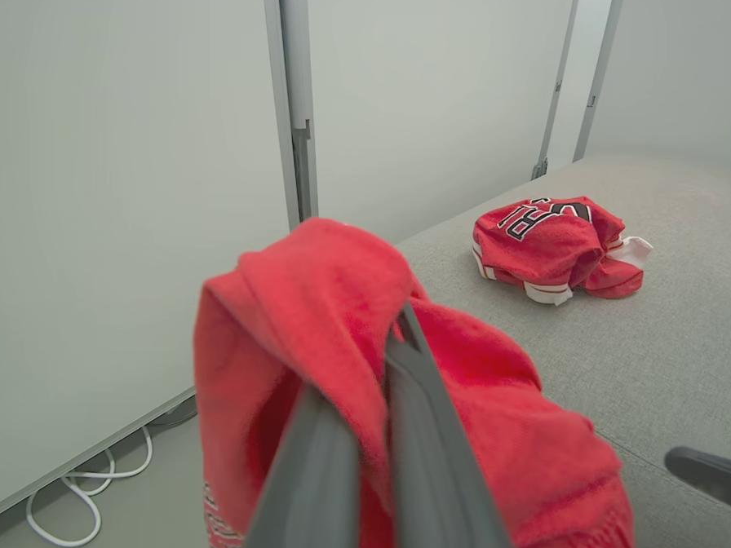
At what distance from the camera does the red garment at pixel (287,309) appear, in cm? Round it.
Looks like 8 centimetres.
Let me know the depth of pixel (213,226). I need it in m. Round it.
Roughly 0.65 metres from the viewpoint.
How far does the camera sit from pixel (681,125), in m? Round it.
I'd say 1.06 metres.
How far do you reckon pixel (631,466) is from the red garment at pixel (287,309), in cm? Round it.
About 38 centimetres, straight-line.
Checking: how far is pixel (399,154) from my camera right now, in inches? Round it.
35 inches.
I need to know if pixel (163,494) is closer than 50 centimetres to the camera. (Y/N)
N
